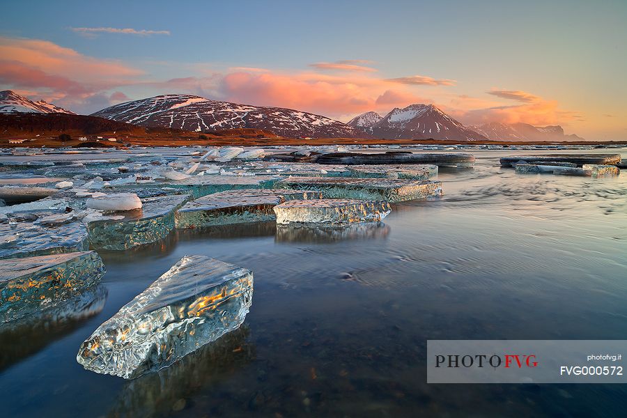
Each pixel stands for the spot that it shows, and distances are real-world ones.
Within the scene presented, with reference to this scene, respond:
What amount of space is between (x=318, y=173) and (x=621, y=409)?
7.24 metres

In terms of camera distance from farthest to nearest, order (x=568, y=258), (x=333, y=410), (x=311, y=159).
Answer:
(x=311, y=159) > (x=568, y=258) > (x=333, y=410)

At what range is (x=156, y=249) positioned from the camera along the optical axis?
143 inches

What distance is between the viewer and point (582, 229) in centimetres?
424

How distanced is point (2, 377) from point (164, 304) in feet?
2.33

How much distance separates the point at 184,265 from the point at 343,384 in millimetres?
1321

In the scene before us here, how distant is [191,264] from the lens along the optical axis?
7.88 feet

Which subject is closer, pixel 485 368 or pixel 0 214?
pixel 485 368

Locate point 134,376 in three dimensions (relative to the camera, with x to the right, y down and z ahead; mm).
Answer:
(-781, 729, 1631)

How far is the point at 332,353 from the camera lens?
1.74m

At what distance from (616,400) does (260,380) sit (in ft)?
4.53

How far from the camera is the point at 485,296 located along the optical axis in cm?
234

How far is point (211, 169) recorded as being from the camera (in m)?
10.7

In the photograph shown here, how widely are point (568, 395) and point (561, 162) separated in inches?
585

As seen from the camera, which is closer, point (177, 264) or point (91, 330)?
point (91, 330)

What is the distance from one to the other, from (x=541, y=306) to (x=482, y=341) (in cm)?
62

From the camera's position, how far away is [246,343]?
1.85 meters

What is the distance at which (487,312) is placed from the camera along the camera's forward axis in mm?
2111

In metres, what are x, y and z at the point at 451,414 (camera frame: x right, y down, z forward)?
(0.50, 0.75, 1.36)

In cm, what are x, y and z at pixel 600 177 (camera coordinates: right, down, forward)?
(833, -90, 1086)

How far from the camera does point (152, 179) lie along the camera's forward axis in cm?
784

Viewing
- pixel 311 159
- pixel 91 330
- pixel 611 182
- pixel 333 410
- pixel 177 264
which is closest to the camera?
pixel 333 410

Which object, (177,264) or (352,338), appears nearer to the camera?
(352,338)
